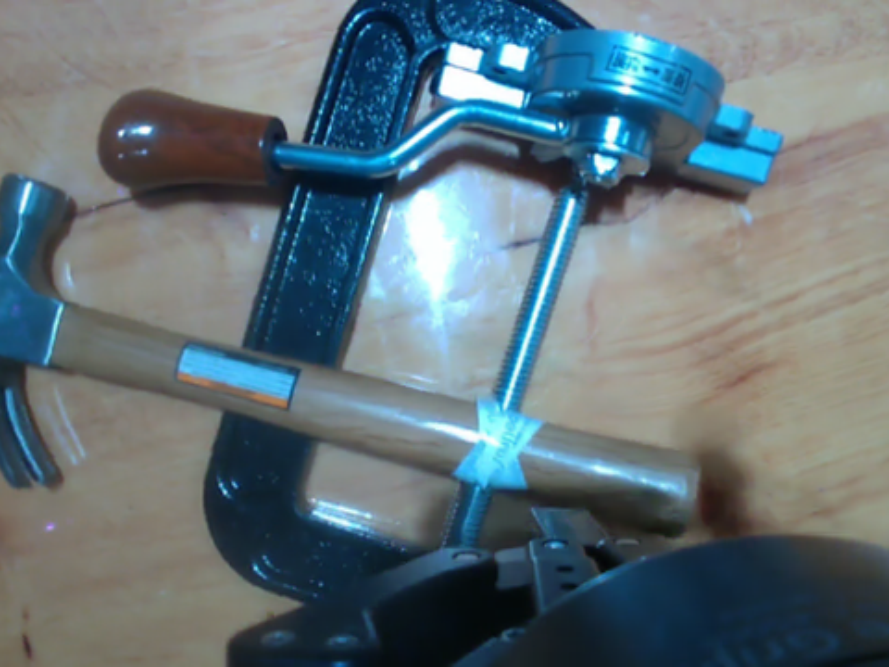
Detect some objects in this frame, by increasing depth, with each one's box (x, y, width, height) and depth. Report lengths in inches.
metal crank wooden handle: [52, 304, 648, 231]; 13.3 in
metal crank wooden handle: [98, 89, 187, 102]; 13.9 in
black C-clamp: [204, 0, 387, 600]; 15.3 in

